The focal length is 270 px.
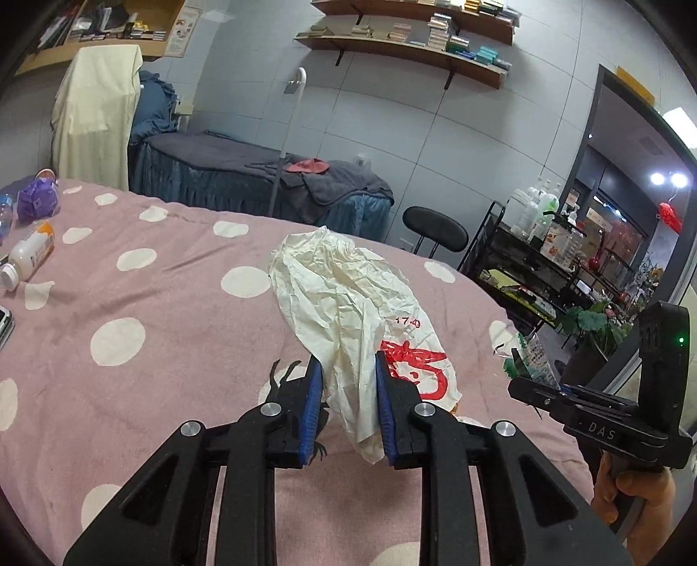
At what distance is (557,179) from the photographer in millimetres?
910

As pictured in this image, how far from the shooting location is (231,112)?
65.26 inches

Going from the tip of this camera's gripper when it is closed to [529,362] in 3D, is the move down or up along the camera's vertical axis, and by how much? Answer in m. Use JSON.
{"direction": "down", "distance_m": 0.022}

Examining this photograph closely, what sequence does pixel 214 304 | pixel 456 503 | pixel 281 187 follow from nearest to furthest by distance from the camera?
pixel 456 503, pixel 214 304, pixel 281 187

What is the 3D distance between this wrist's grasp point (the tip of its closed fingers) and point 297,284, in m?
0.047

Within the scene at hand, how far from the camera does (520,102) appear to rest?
0.849 meters

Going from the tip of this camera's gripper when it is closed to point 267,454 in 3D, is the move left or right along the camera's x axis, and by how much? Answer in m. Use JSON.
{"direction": "left", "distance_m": 0.022}

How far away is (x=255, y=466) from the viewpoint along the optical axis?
0.053 meters

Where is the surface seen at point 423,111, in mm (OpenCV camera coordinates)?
(377, -927, 1109)

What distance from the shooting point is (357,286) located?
15.2 cm

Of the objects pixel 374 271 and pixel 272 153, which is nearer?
pixel 374 271

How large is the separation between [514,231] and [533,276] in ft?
0.554

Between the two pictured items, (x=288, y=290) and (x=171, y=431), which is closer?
(x=288, y=290)

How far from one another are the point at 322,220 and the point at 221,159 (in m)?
0.618

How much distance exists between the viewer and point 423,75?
3.338ft

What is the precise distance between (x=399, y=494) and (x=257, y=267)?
1.091ft

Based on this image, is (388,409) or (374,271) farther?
(374,271)

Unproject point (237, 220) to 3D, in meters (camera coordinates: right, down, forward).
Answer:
(-0.225, -0.143, 0.488)

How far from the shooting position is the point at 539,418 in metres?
0.252

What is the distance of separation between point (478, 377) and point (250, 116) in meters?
2.126

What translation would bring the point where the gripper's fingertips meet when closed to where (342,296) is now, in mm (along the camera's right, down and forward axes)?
(-3, -33, 1)

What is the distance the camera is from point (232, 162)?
3.051 feet

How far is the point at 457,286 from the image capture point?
462 mm

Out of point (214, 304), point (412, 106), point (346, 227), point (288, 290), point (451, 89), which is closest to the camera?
point (288, 290)

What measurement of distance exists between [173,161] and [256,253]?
115.6cm

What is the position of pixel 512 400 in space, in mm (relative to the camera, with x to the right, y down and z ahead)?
(216, 144, 288)

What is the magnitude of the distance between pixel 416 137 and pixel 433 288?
111.2 centimetres
